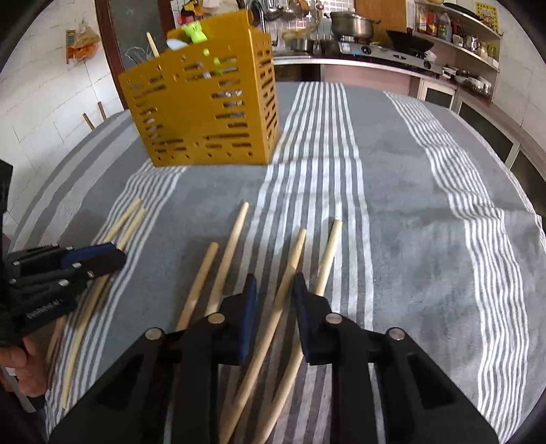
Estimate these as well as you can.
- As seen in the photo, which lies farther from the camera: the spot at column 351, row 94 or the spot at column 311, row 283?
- the spot at column 351, row 94
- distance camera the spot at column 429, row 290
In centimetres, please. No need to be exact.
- 11 cm
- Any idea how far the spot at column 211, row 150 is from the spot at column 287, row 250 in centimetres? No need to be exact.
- 13 cm
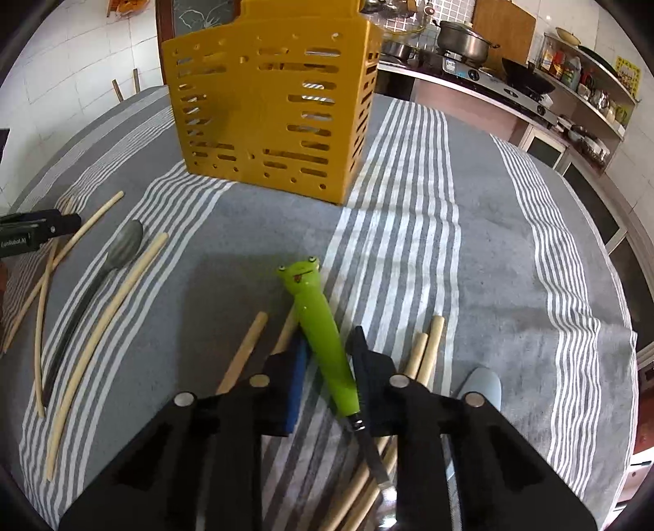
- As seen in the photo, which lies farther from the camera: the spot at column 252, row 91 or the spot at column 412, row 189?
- the spot at column 412, row 189
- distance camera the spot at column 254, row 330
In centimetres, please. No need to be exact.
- 12 cm
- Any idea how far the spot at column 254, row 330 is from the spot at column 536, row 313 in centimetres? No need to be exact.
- 19 cm
